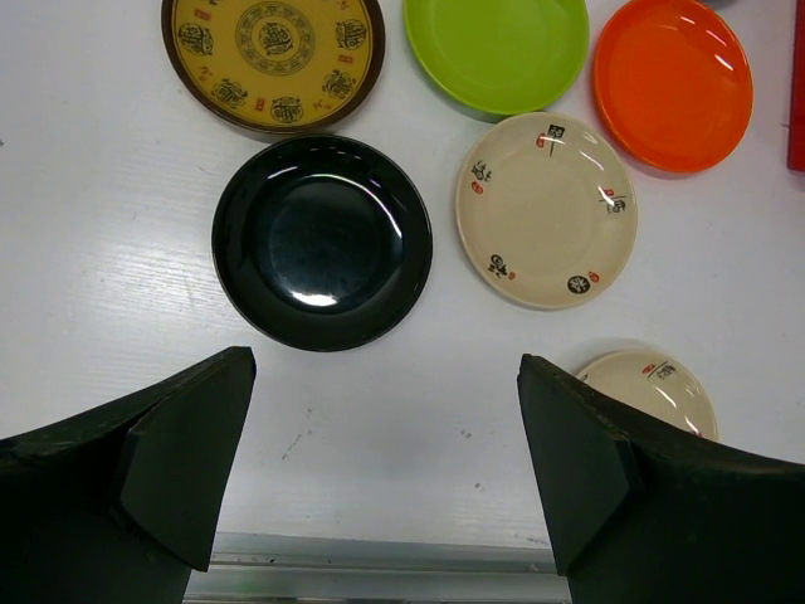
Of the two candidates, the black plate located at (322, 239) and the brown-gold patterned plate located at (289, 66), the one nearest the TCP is the black plate.
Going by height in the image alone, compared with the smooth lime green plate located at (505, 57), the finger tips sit lower.
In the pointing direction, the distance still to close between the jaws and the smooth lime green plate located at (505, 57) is 0.315m.
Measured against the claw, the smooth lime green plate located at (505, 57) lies right.
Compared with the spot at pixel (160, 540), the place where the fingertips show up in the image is higher.
